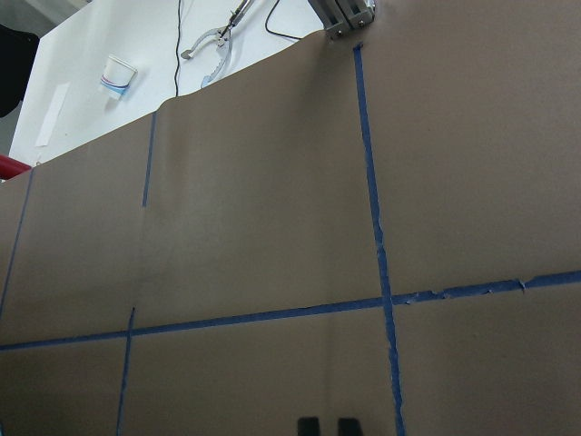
**For the point at (x=30, y=250) and the point at (x=121, y=349), which is farther from the camera?**
The point at (x=30, y=250)

